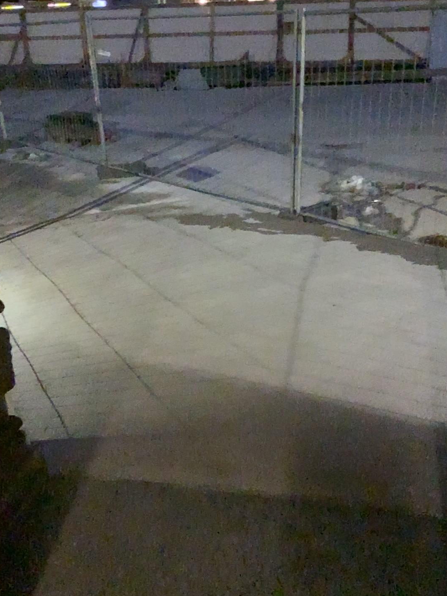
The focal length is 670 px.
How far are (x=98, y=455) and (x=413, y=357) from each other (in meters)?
1.65

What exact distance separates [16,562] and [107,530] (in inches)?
11.4

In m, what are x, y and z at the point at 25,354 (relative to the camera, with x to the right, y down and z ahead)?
(-1.06, 0.30, 3.59)

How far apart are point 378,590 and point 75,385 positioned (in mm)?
1814

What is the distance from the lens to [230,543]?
2.04m

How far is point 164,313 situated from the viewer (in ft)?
13.5

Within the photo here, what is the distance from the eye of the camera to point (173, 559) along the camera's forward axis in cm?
199

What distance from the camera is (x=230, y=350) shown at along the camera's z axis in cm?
352

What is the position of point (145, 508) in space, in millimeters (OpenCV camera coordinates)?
(-262, 706, 2220)

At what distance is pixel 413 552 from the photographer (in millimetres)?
1969

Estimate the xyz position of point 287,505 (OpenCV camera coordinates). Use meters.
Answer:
(0.21, 0.69, 2.21)

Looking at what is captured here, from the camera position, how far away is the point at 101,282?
478cm

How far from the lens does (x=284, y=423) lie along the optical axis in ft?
9.04

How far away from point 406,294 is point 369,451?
196cm

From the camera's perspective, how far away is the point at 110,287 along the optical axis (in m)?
4.64

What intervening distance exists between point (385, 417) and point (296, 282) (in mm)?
1975

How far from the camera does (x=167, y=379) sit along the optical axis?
3.21 m
